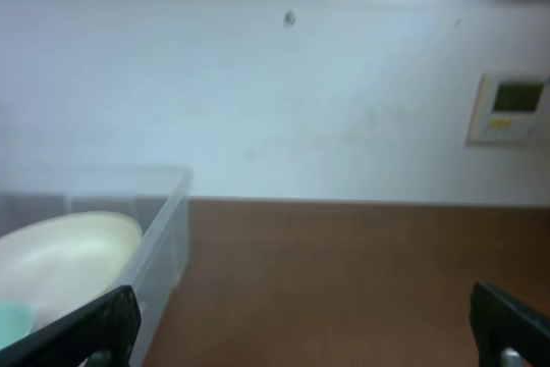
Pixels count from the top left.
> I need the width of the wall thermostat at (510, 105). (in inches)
Just about 5.2 inches.
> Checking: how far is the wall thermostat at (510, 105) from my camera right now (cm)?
That's 59.1 centimeters.
